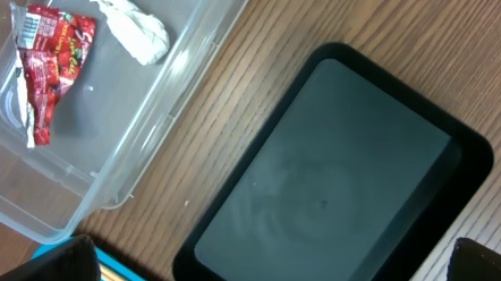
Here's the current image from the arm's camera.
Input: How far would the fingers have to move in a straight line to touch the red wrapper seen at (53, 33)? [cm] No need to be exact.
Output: 35
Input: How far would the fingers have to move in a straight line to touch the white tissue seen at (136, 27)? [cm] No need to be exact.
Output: 29
